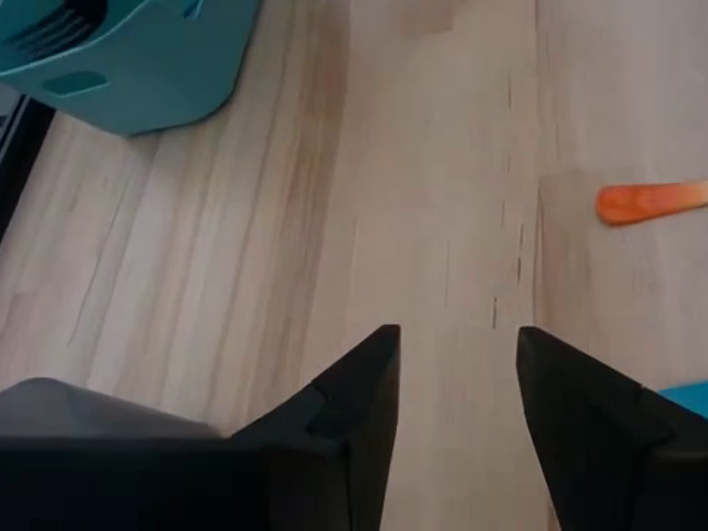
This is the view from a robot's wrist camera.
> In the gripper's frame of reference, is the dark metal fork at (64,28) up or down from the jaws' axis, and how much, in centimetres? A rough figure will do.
up by 10
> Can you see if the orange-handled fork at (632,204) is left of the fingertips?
No.
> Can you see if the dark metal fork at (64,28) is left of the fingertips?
Yes.
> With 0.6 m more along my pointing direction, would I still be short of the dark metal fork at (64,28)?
No.
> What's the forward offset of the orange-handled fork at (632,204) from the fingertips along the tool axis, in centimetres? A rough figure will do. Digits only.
10
